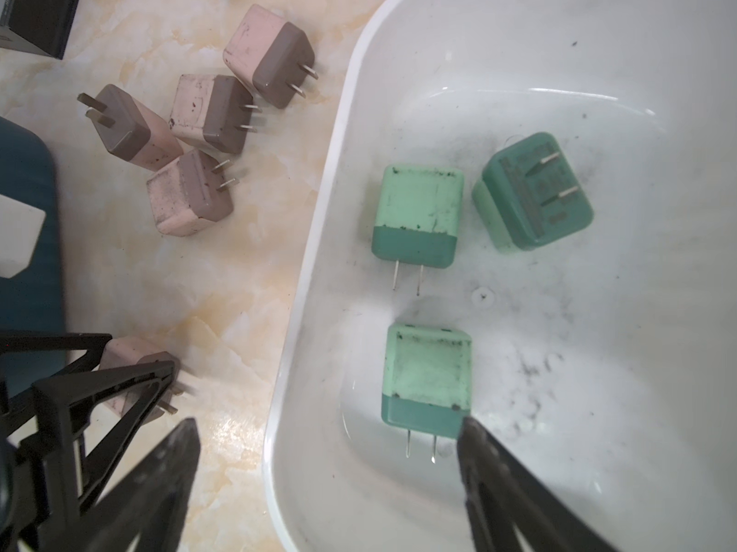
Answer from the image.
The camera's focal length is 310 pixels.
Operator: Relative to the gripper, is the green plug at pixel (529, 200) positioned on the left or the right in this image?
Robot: right
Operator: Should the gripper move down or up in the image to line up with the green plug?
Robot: up
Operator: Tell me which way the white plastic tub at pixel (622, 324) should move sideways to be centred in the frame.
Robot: left
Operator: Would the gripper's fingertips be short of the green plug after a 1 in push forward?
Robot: yes
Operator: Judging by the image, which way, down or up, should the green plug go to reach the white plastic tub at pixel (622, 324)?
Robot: down
